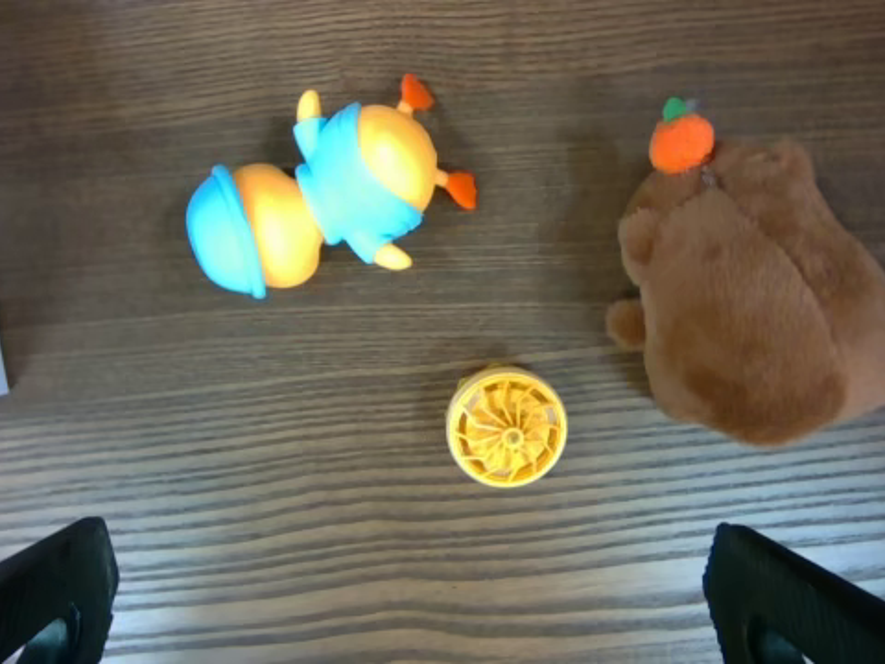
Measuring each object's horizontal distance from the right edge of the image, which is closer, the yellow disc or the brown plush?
the brown plush
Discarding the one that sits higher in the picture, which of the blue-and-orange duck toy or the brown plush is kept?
the brown plush
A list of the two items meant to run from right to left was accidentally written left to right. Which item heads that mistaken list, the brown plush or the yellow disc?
the yellow disc
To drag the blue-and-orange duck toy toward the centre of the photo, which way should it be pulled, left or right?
right
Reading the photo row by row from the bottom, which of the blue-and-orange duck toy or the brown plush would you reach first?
the brown plush
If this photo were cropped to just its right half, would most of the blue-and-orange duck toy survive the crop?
no
